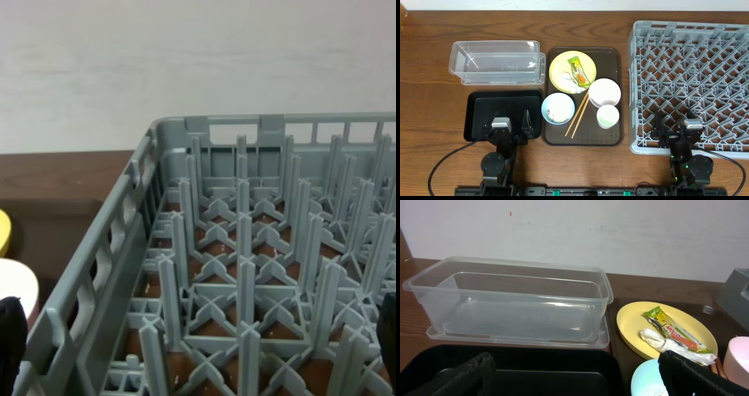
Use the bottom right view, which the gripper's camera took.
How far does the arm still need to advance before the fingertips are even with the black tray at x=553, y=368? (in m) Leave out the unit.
0.124
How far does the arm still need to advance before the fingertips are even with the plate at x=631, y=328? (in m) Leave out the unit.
0.230
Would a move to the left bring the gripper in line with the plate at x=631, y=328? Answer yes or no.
No.
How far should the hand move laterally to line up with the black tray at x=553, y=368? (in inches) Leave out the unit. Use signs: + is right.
-1.4
